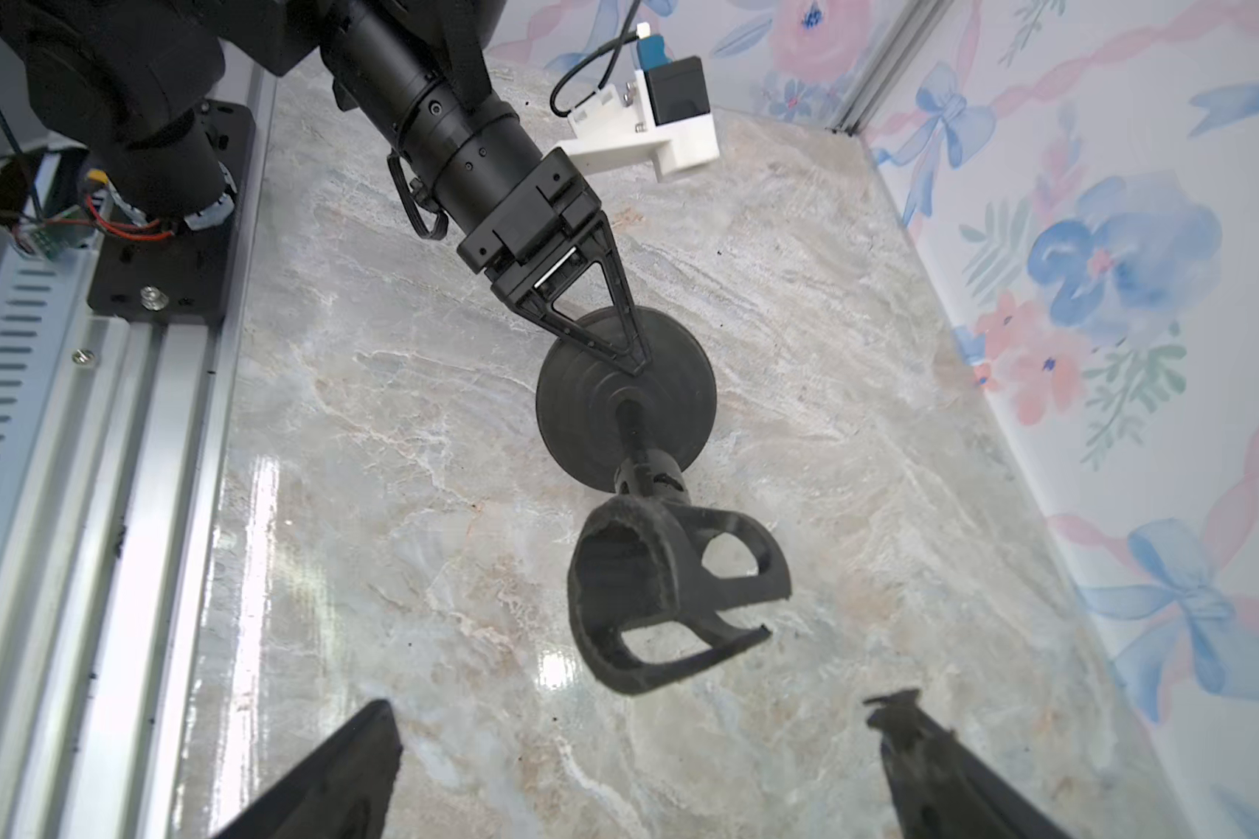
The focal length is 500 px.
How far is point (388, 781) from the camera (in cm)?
9.7
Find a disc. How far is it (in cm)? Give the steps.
Pixel: (583, 388)
Endpoints: (542, 437), (711, 367)
Apparent size = sqrt((711 - 542)**2 + (437 - 367)**2) = 183 px
Real size ~ 11.0 cm
Distance = focal length * real size / apparent size = 500 * 11.0 / 183 = 30.1 cm
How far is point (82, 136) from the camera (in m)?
0.279
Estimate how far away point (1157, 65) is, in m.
0.448
